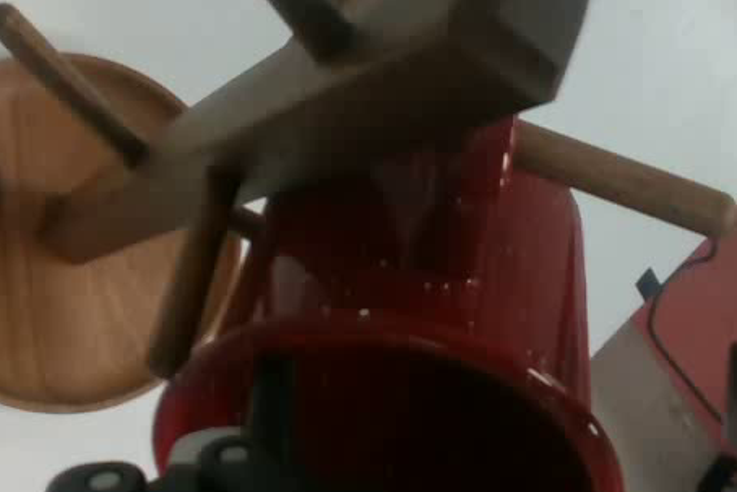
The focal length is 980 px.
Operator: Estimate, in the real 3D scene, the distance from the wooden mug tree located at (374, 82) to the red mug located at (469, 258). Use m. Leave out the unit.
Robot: 0.054
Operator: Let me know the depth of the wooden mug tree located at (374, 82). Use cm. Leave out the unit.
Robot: 16.7
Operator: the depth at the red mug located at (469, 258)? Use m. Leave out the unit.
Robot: 0.204
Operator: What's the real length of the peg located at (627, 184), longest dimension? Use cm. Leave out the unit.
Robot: 4.3
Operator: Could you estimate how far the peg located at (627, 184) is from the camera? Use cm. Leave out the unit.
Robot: 19.0
